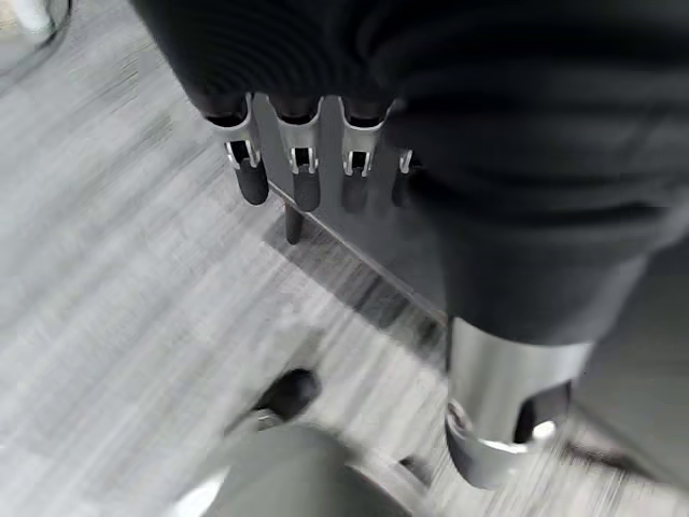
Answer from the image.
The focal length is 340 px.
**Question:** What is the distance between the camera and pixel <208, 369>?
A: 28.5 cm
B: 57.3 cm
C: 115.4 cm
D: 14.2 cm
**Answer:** B: 57.3 cm

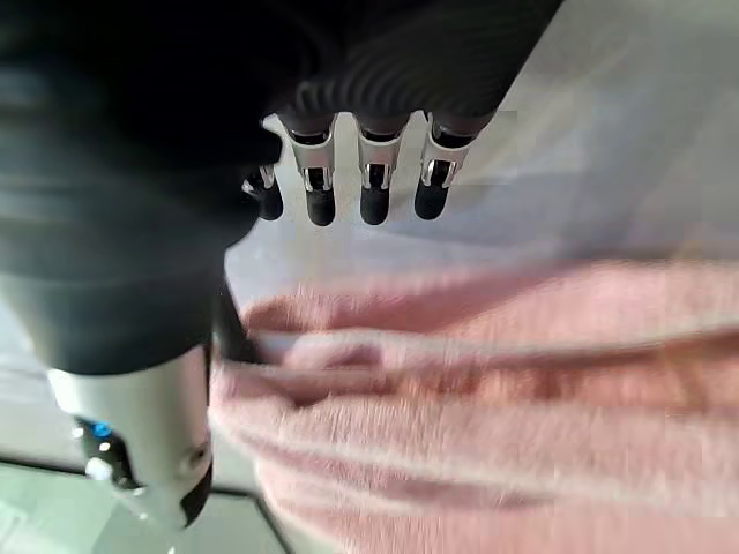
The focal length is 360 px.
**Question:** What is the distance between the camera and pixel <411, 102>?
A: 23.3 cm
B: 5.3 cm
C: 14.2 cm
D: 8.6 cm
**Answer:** D: 8.6 cm

